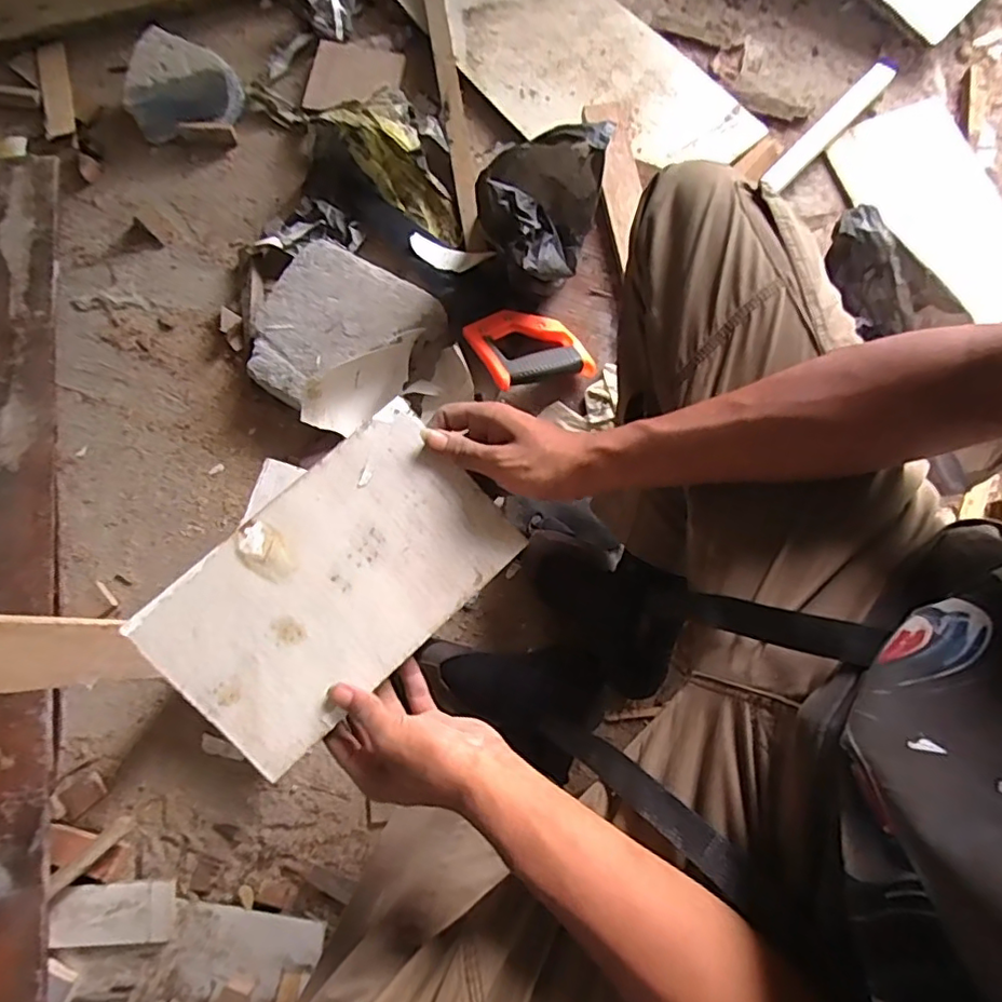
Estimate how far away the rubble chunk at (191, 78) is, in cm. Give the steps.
Endpoints: (123, 92), (245, 93)
True span ≈ 16.8 cm
Span in the image = sqrt((245 - 123)^2 + (93 - 92)^2) = 122 px
Focal length ≈ 620 px
Distance from the camera = focal length * true span / span in the image = 620 * 16.8 / 122 = 85.4 cm
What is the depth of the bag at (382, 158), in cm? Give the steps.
Endpoints: (311, 118), (458, 224)
True span ≈ 24.7 cm
Span in the image = sqrt((458 - 311)^2 + (224 - 118)^2) = 181 px
Distance from the camera = focal length * true span / span in the image = 620 * 24.7 / 181 = 84.6 cm
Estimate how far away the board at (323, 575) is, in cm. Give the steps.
Endpoints: (198, 712), (463, 470)
True span ≈ 25.9 cm
Span in the image = sqrt((463 - 198)^2 + (712 - 470)^2) = 359 px
Distance from the camera = focal length * true span / span in the image = 620 * 25.9 / 359 = 44.7 cm
